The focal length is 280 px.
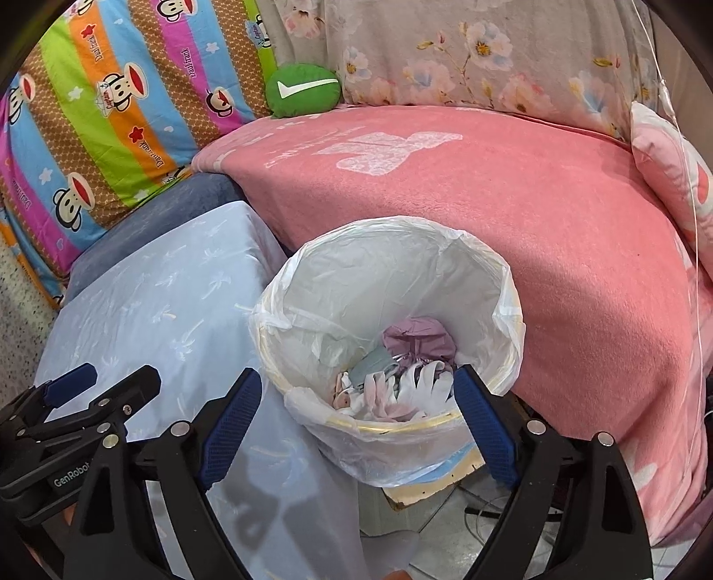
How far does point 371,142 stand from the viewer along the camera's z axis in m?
0.49

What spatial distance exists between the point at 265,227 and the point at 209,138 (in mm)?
813

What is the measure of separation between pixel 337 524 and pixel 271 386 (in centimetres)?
12.1

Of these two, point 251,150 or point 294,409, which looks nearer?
point 294,409

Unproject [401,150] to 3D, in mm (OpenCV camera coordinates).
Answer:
(76, -265, 435)

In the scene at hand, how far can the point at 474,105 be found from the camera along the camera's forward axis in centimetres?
68.9

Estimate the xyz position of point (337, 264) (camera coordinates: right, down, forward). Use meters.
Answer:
(-0.027, -0.044, 0.341)

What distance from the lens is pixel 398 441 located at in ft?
0.52

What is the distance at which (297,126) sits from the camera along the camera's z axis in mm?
783

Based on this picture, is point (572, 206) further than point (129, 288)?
No

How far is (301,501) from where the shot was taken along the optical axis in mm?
146

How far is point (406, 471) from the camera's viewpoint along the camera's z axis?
0.21 meters

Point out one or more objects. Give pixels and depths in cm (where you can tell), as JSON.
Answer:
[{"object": "floral cover", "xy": [490, 54]}, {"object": "trash bin", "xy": [508, 290], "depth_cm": 21.8}, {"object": "pink blanket", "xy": [557, 232], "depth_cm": 22.9}, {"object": "pink pillow", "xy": [669, 170]}]

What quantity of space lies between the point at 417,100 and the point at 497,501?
138.7 centimetres

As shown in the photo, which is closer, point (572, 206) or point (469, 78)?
point (572, 206)

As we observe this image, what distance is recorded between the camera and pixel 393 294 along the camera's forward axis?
384mm

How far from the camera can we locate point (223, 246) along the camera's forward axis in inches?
15.22

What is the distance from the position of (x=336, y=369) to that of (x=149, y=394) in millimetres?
294
